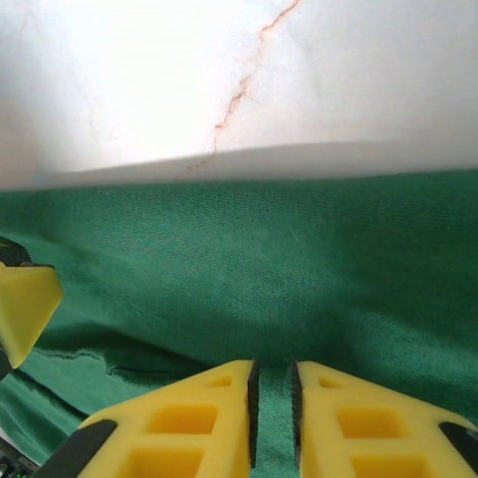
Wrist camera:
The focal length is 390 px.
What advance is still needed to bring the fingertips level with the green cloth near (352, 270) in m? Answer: 0.014
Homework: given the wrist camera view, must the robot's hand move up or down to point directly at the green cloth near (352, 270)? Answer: up
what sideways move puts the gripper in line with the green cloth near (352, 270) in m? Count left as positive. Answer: -0.019
